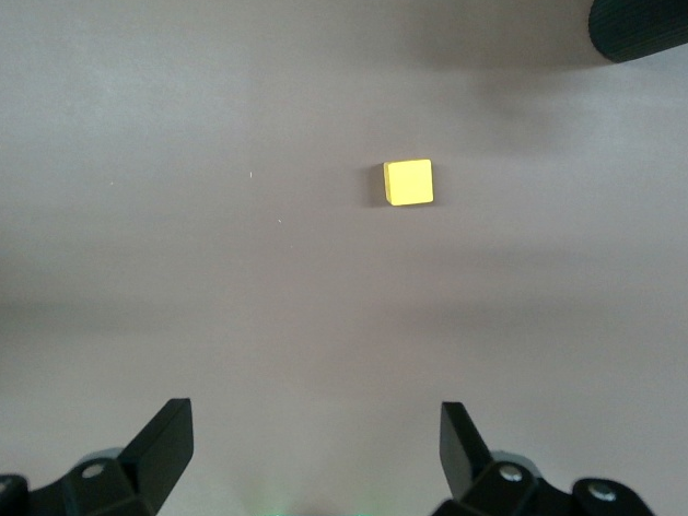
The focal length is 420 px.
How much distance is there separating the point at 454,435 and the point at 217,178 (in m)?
0.474

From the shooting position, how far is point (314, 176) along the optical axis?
21.06 inches

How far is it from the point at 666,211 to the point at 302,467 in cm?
62.9

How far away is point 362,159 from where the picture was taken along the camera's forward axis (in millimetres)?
531

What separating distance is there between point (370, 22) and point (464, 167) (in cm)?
20.7

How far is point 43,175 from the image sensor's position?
0.526 m

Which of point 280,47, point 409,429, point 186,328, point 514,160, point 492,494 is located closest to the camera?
point 492,494

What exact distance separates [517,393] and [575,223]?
10.14 inches

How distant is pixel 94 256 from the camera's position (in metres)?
0.553

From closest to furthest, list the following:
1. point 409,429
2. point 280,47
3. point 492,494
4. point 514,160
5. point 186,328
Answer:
point 492,494, point 280,47, point 514,160, point 186,328, point 409,429

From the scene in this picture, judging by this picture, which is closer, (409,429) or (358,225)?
(358,225)

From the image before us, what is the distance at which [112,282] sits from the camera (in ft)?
1.843

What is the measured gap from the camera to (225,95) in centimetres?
50.9

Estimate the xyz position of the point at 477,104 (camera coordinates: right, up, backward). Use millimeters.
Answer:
(164, 190, -518)

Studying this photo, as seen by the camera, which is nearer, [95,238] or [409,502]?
[95,238]

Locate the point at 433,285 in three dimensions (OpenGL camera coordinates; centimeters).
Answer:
(12.2, -3.8, -57.4)

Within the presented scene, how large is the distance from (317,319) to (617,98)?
0.476 m

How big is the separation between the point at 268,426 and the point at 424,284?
1.016ft

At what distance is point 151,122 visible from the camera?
514 mm

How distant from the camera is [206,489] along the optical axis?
645mm

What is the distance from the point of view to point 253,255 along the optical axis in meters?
0.557

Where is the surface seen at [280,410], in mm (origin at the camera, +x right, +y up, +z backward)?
(-92, -222, -614)
